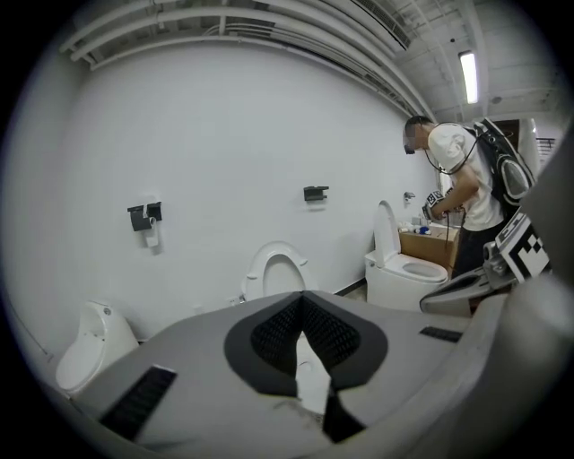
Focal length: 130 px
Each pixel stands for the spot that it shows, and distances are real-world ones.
The spot at pixel [217, 164] lies at a distance from the spot at pixel [288, 301] of about 34.4 inches.
The spot at pixel [199, 203] lies at a distance from the spot at pixel [311, 250] of about 33.0 inches.
The spot at pixel [246, 196] lies at a distance from the spot at pixel [365, 192] of about 43.9 inches.
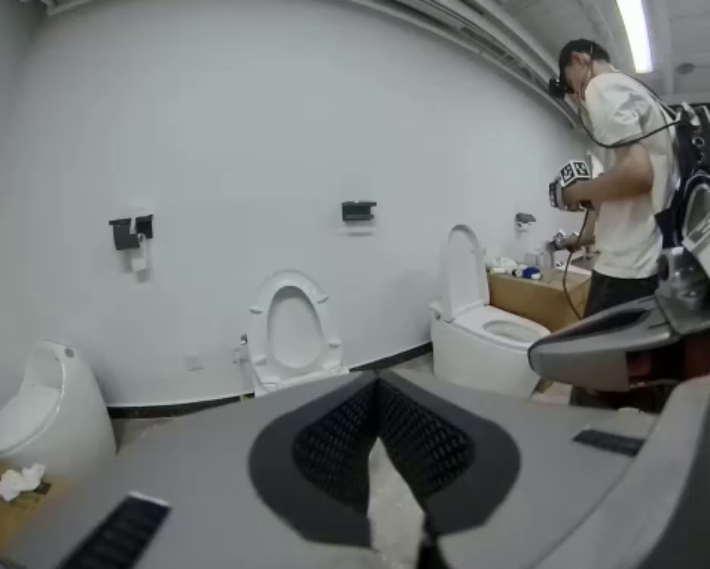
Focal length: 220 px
The spot at pixel [560, 273] lies at a distance from the spot at pixel [511, 307] of about 18.2 inches.
The spot at pixel [466, 81] lies at a distance from the spot at pixel [359, 320] of about 78.8 inches.
The spot at pixel [352, 116] lies at a distance from the spot at pixel [347, 70] of about 11.8 inches.
